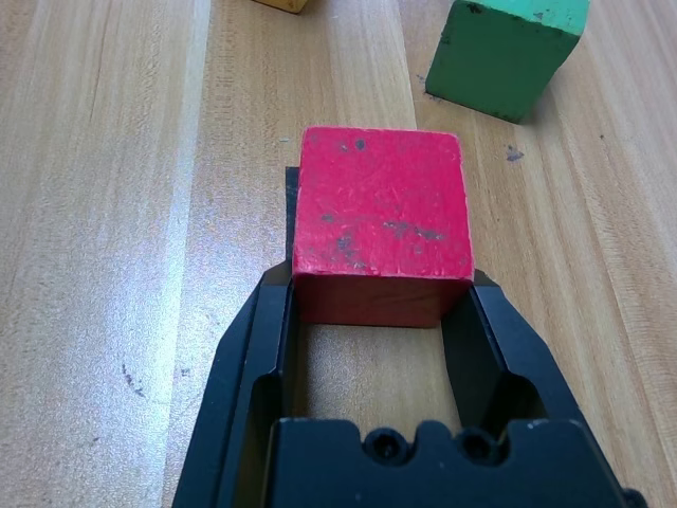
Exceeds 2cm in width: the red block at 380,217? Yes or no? yes
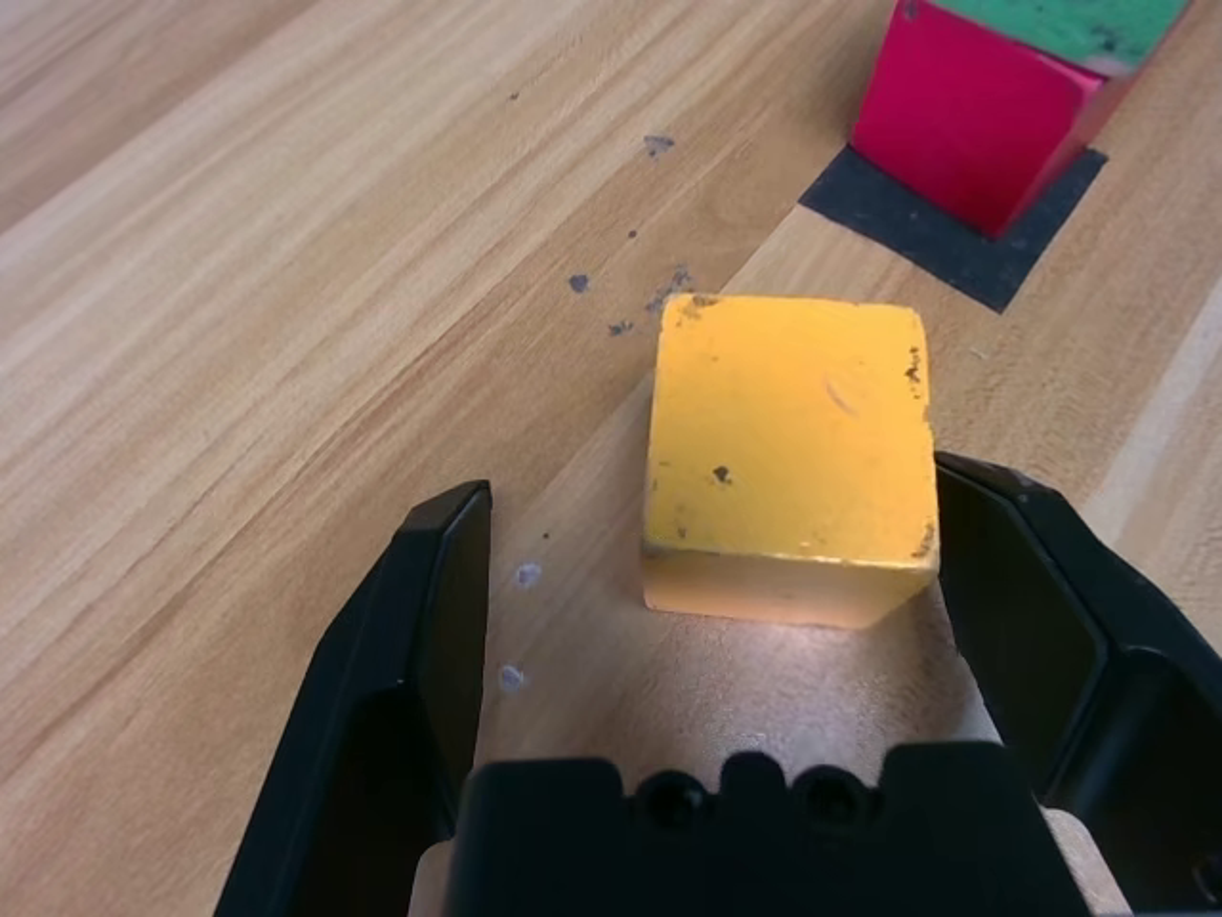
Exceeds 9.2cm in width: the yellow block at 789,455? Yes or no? no
